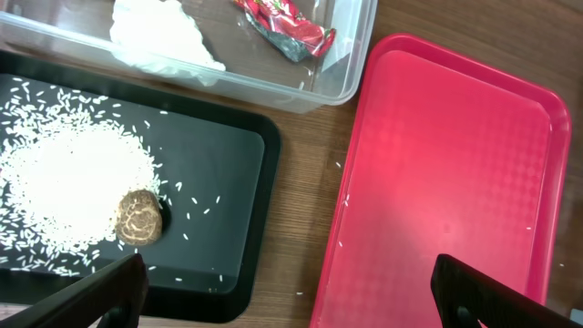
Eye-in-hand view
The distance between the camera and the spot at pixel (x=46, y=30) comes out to 183 millimeters.
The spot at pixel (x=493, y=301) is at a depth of 68 millimeters.
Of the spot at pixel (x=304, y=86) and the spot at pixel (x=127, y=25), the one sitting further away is the spot at pixel (x=304, y=86).
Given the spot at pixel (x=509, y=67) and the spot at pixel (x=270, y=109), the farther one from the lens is the spot at pixel (x=509, y=67).
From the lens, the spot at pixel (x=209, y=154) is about 292 millimeters away.
